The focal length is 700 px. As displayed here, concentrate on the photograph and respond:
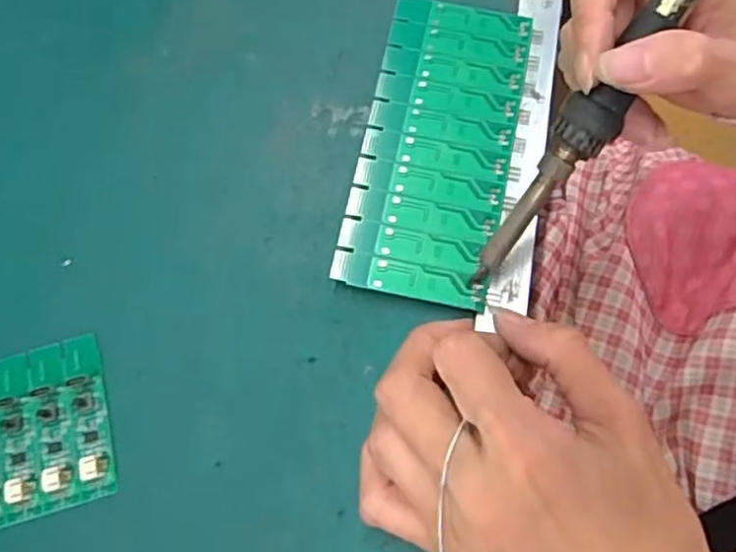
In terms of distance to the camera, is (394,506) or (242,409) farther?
(242,409)

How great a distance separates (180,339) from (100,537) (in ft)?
0.25

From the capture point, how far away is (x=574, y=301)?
418 millimetres

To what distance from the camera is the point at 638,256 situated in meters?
0.42

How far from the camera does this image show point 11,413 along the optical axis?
288 millimetres

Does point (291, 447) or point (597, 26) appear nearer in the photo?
point (597, 26)

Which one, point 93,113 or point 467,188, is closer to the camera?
point 467,188

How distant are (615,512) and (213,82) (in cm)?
24.5

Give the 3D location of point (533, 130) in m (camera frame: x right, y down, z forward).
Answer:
(0.073, -0.065, 0.301)

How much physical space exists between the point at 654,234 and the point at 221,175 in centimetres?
26.5

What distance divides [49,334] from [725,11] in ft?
0.95

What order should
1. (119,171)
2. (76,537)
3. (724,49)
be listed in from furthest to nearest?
1. (119,171)
2. (76,537)
3. (724,49)

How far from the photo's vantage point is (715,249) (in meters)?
0.43

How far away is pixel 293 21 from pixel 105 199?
0.391ft

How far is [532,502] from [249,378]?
0.413ft

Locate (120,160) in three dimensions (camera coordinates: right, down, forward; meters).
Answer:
(-0.110, -0.053, 0.319)

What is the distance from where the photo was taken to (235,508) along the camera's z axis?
0.28 meters

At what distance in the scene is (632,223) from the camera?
16.67 inches

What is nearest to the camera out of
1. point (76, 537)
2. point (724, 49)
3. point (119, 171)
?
point (724, 49)

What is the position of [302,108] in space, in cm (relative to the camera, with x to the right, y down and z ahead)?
(-2.9, -7.7, 31.7)

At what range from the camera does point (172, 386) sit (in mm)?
289

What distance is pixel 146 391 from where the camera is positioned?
0.29m

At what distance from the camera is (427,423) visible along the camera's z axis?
0.747ft
